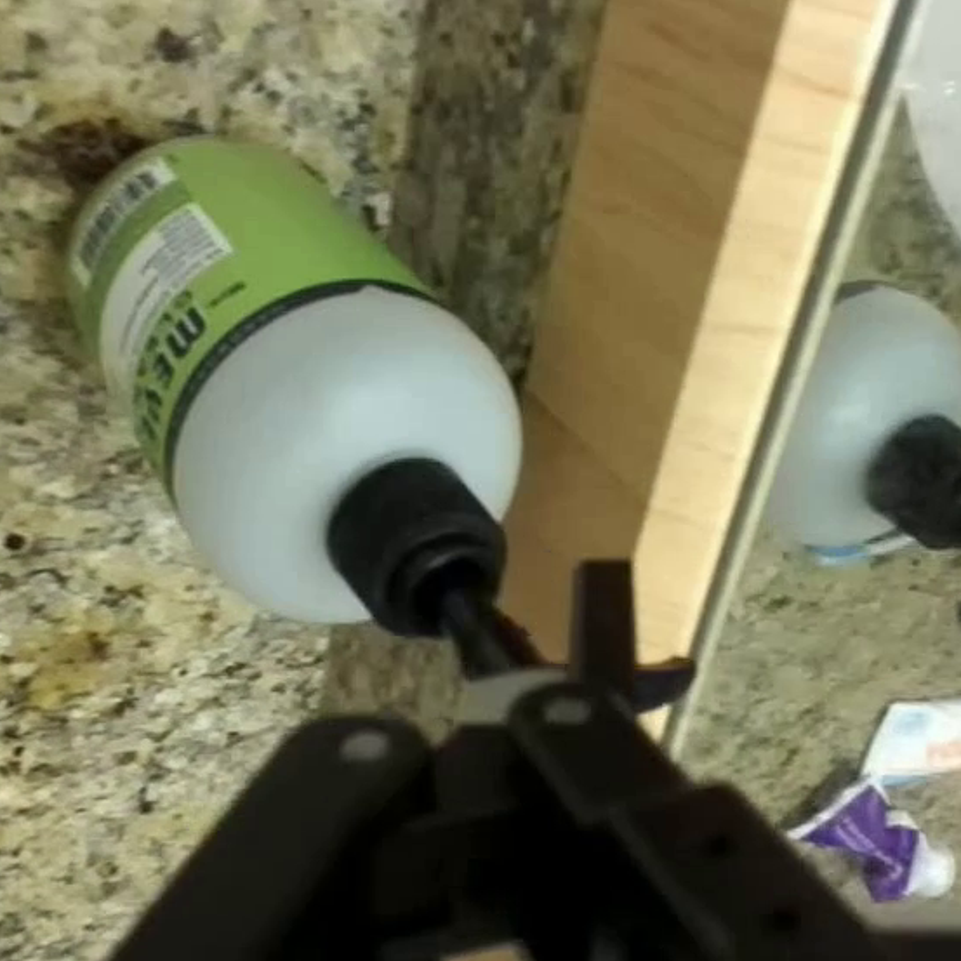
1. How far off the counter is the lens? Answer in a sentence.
The camera is 30.4 cm above the counter.
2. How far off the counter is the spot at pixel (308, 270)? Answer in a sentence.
The spot at pixel (308, 270) is 9.3 cm above the counter.
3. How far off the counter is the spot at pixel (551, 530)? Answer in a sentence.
The spot at pixel (551, 530) is 10.3 cm above the counter.
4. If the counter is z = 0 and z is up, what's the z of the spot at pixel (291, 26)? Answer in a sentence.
Relative to the counter, the height of the spot at pixel (291, 26) is 0.0 cm.
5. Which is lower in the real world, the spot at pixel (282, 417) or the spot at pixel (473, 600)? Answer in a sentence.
The one that's lower is the spot at pixel (282, 417).
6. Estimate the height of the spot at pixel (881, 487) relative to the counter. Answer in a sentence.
Measured up from the counter, the spot at pixel (881, 487) is at 13.5 cm.
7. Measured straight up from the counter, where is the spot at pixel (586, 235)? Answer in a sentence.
Relative to the counter, the height of the spot at pixel (586, 235) is 9.2 cm.
